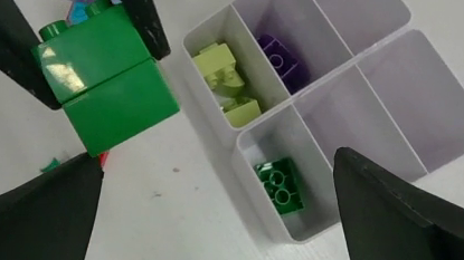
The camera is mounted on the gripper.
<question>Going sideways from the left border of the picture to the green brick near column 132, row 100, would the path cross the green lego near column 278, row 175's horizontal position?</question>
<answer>No</answer>
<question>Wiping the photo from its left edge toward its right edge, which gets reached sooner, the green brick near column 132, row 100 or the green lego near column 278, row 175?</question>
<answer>The green brick</answer>
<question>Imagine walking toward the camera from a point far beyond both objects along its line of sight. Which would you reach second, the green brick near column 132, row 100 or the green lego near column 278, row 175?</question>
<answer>The green brick</answer>
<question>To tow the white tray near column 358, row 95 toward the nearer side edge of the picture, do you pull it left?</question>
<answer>No</answer>
